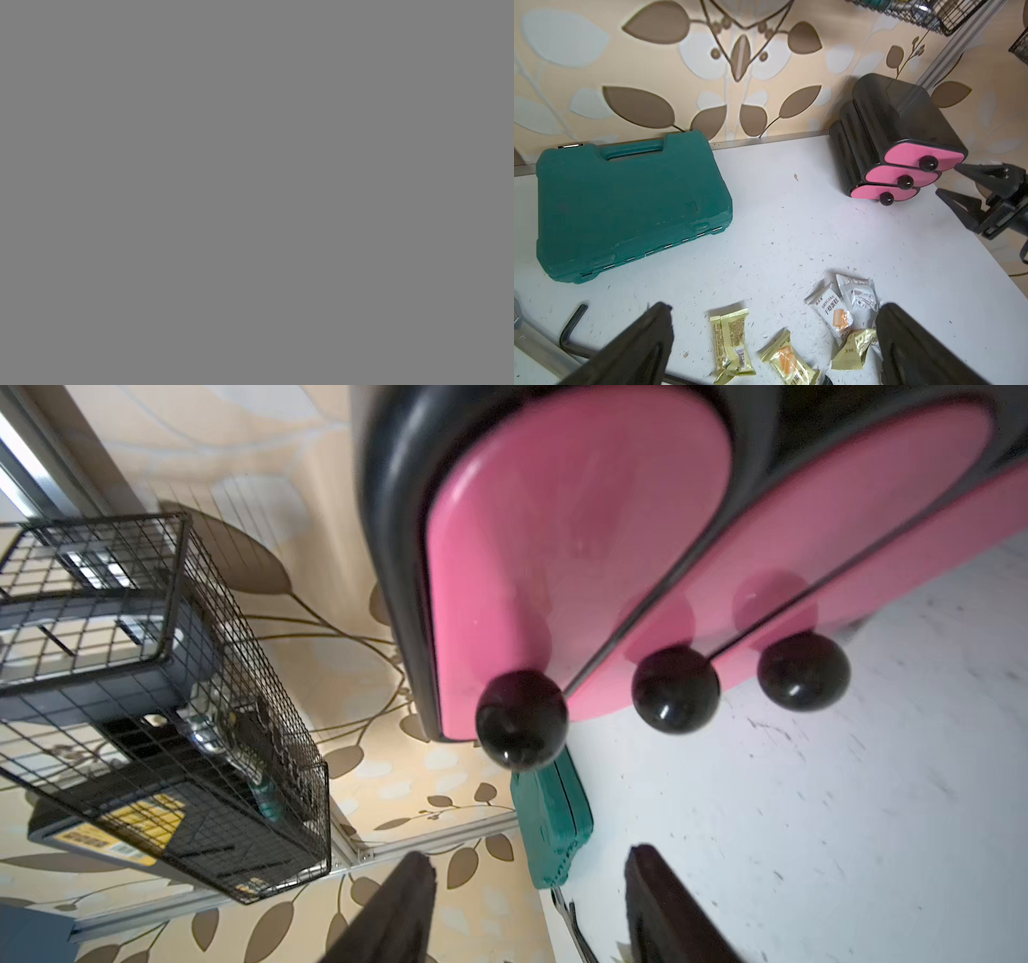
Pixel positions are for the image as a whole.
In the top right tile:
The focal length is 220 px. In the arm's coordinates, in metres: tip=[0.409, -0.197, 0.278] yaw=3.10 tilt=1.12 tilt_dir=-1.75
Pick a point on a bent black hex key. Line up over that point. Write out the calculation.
Bent black hex key: pixel (569, 330)
Spot straight below the gripper: (725, 344)
Error right in the picture ≈ -0.189 m
Error up in the picture ≈ 0.011 m
Picture right, in the arm's axes = (cos(yaw), sin(yaw)) = (cos(3.10), sin(3.10)) = (-0.999, 0.042)
Picture up, in the arm's axes = (-sin(yaw), cos(yaw)) = (-0.042, -0.999)
Move = error right · picture right + error up · picture up = -0.189 · (-0.999, 0.042) + 0.011 · (-0.042, -0.999) = (0.188, -0.019) m
New position = tip + move = (0.409, -0.197) + (0.188, -0.019) = (0.597, -0.216) m
Distance to move = √(0.188² + (-0.019)²) = 0.189 m
Lined up before the move (within 0.02 m)? 0.189 ≥ 0.02, so no
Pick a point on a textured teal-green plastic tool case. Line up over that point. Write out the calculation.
Textured teal-green plastic tool case: pixel (629, 207)
Spot straight below the gripper: (725, 344)
Error right in the picture ≈ -0.159 m
Error up in the picture ≈ 0.150 m
Picture right, in the arm's axes = (cos(yaw), sin(yaw)) = (cos(3.10), sin(3.10)) = (-0.999, 0.042)
Picture up, in the arm's axes = (-sin(yaw), cos(yaw)) = (-0.042, -0.999)
Move = error right · picture right + error up · picture up = -0.159 · (-0.999, 0.042) + 0.150 · (-0.042, -0.999) = (0.153, -0.157) m
New position = tip + move = (0.409, -0.197) + (0.153, -0.157) = (0.562, -0.354) m
Distance to move = √(0.153² + (-0.157)²) = 0.219 m
Lined up before the move (within 0.02 m)? 0.219 ≥ 0.02, so no
